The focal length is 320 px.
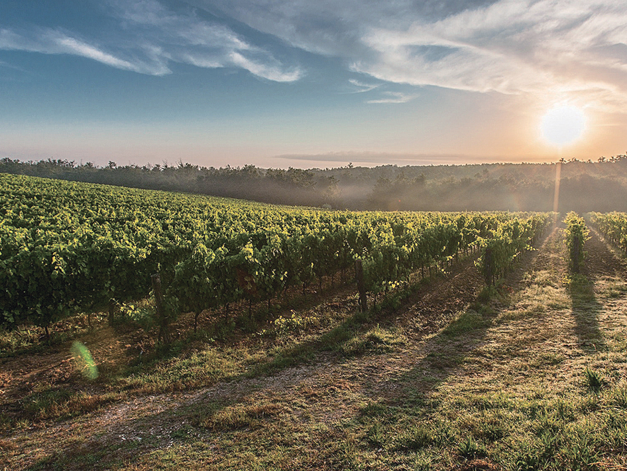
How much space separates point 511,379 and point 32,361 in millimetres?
10046

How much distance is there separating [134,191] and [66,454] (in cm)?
5325

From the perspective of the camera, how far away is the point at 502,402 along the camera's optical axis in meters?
4.94

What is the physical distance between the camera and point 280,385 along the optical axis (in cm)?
628

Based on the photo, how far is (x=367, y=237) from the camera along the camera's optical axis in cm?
1377

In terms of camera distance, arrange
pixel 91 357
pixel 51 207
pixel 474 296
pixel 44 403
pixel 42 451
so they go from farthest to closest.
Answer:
pixel 51 207
pixel 474 296
pixel 91 357
pixel 44 403
pixel 42 451

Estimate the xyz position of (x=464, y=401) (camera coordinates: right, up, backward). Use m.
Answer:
(2.51, -2.73, -5.14)

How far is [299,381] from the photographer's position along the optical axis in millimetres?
6373

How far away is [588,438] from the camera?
3.77 meters

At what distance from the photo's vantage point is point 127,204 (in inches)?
1228

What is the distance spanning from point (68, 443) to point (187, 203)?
114 feet

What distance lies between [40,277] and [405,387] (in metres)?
8.57

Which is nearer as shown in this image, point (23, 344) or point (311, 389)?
point (311, 389)

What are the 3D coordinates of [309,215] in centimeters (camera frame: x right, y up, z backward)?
(-24, 149, -2516)

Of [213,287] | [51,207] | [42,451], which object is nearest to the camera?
[42,451]

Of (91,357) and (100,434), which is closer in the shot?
(100,434)

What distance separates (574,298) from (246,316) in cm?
1110

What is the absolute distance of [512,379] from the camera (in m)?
5.80

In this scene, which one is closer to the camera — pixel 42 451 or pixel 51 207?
pixel 42 451

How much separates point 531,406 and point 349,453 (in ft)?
9.62

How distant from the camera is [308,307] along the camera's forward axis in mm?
10785

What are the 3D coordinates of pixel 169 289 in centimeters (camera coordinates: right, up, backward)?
(-368, -141, -852)

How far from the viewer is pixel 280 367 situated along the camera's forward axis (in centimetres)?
704
